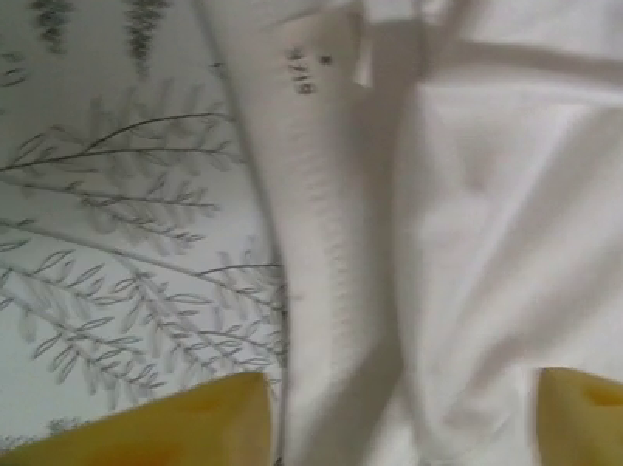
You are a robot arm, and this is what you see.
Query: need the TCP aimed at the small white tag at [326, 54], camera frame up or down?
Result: up
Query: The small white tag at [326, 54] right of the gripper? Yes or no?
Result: no
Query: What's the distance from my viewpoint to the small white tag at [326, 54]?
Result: ~15.7 cm
